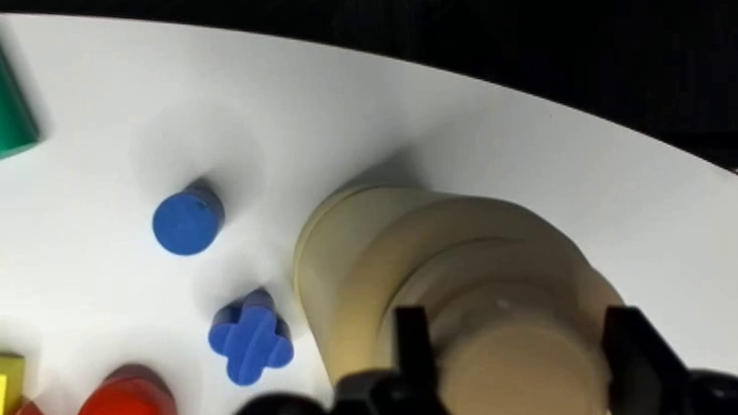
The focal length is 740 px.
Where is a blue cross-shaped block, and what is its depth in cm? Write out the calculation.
Location: (247, 332)
Opposite edges: (222, 355), (281, 322)
Size in pixels = √((281 - 222)² + (355 - 322)²) = 68 px
Physical size ≈ 3.4 cm
Distance from the camera = focal length × physical size / size in pixels = 740 × 3.4 / 68 = 37.0 cm
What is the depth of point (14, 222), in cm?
39.0
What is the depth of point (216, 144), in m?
0.400
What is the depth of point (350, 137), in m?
0.409
